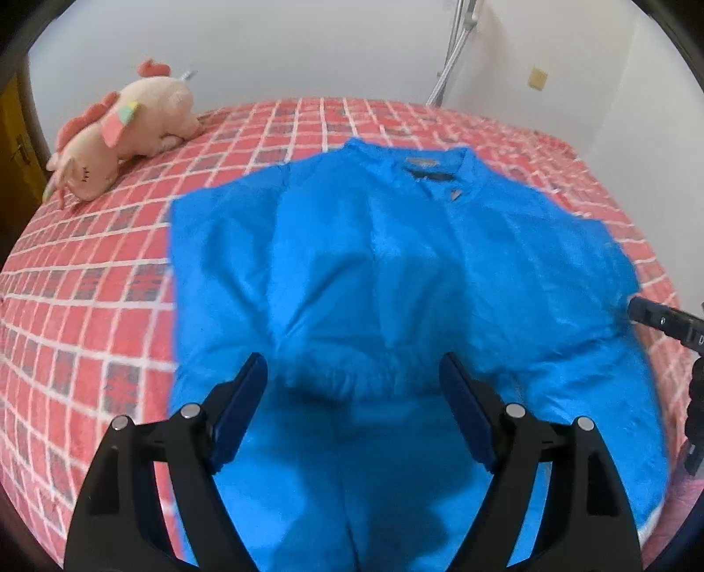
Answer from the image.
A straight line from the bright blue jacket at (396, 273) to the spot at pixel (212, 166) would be 297mm long.
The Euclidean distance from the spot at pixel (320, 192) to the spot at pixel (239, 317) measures 109mm.
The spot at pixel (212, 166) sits 298mm from the camera.
